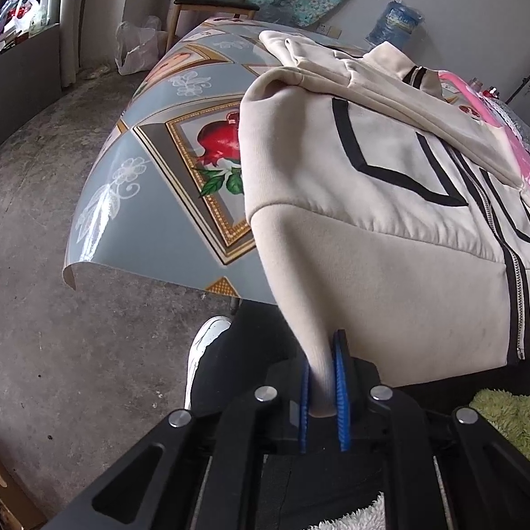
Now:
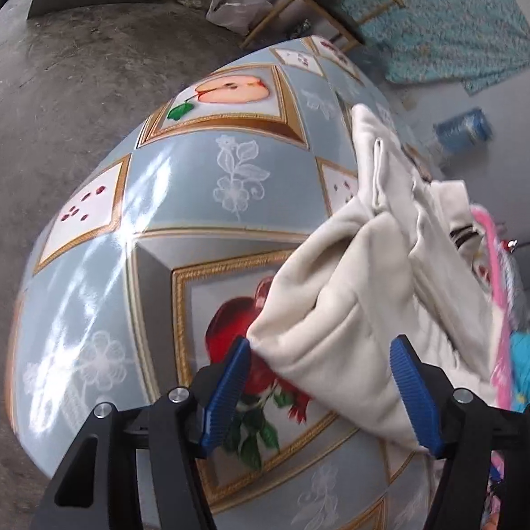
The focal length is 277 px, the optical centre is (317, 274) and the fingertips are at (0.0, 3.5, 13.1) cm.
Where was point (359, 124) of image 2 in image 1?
[267, 40]
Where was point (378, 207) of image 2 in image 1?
[301, 64]
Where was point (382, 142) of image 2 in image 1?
[290, 39]
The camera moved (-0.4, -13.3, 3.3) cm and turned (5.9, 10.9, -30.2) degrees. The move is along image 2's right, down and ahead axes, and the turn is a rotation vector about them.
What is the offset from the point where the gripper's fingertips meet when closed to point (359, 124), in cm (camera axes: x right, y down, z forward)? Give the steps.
Match in image 1: (267, 40)
Lens distortion: too large to triangulate
Depth ≈ 27.1 cm
Right of the camera ≈ 4.6 cm
Down from the camera ≈ -16.6 cm
Offset = (right, down, depth) − fingertips = (4.6, -16.6, 27.1) − (0.0, 3.5, 13.1) = (4.6, -20.1, 14.0) cm
Would the fingertips close on that exact spot? no
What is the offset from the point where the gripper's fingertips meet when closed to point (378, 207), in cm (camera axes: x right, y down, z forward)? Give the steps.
Match in image 1: (301, 64)
Lens distortion: too large to triangulate
Depth ≈ 21.4 cm
Right of the camera ≈ 4.9 cm
Down from the camera ≈ -5.4 cm
Offset = (right, down, depth) − fingertips = (4.9, -5.4, 21.4) − (0.0, 3.5, 13.1) = (4.9, -8.9, 8.3) cm
Would the fingertips close on that exact spot? no
